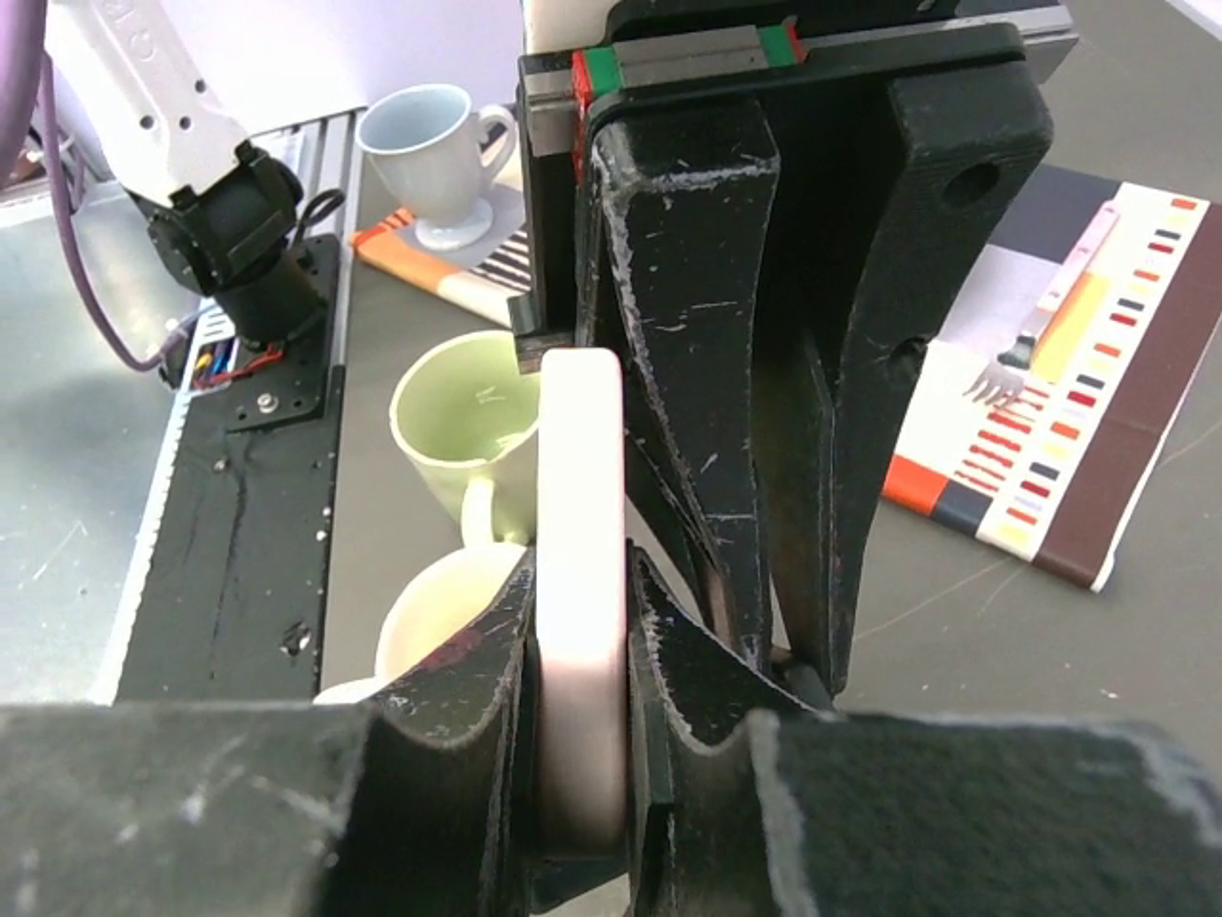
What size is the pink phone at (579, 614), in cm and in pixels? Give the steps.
True size ≈ 6.8 cm
Edge pixels: (579, 348), (579, 851)
Apparent size = 851 − 348 = 503 px
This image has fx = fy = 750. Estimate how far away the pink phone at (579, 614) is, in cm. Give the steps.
Depth = focal length × true size / apparent size = 750 × 6.8 / 503 = 10.1 cm
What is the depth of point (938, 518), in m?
0.381
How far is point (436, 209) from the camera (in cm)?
56.3
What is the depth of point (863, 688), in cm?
34.7
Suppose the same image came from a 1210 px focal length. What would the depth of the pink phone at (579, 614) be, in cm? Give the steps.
Depth = focal length × true size / apparent size = 1210 × 6.8 / 503 = 16.4 cm
